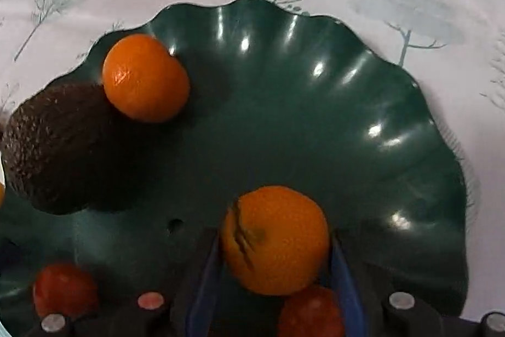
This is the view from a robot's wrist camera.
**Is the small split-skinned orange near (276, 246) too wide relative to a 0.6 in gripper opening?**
Yes

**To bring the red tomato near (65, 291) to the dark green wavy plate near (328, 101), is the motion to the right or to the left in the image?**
Right

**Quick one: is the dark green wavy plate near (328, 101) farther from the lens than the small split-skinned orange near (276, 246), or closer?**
Farther

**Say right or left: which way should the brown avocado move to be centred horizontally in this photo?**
Right

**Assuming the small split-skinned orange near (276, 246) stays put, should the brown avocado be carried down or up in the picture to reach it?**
Down

